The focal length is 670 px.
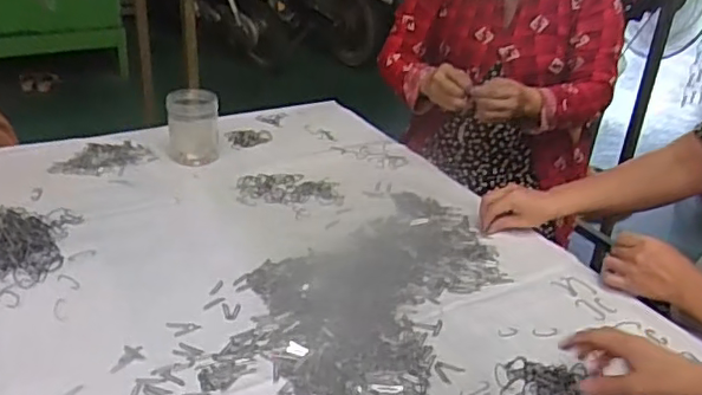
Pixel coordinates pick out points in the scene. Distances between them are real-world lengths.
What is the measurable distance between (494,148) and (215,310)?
2.448ft

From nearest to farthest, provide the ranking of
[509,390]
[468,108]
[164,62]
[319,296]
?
[509,390]
[319,296]
[468,108]
[164,62]

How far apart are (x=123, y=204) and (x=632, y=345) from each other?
768mm

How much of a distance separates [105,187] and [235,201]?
22.1cm

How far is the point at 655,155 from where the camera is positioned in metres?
1.029

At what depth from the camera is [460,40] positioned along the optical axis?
136.1 centimetres

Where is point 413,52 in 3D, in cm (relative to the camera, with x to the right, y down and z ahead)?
(13.1, -30.6, 141.4)

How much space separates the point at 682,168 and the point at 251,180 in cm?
68.9

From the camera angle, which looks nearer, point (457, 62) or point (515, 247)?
point (515, 247)

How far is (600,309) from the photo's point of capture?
2.938 ft

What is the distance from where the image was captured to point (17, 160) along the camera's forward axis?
1165 mm

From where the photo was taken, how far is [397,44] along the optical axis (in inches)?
55.92

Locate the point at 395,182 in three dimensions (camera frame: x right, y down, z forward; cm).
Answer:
(7.9, -2.6, 118.7)

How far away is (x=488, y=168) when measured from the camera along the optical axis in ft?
4.554

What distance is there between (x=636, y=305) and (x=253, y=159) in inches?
27.41

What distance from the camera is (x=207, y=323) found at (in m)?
0.817

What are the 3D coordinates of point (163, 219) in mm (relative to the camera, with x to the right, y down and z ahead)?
(-286, 33, 1024)

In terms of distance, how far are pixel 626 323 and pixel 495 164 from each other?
1.890 ft

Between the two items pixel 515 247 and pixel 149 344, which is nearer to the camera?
pixel 149 344

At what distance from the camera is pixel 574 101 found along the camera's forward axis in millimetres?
1308

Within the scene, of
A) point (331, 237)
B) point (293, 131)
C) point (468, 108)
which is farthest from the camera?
point (293, 131)

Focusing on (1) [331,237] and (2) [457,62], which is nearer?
(1) [331,237]

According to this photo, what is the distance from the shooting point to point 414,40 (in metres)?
1.408
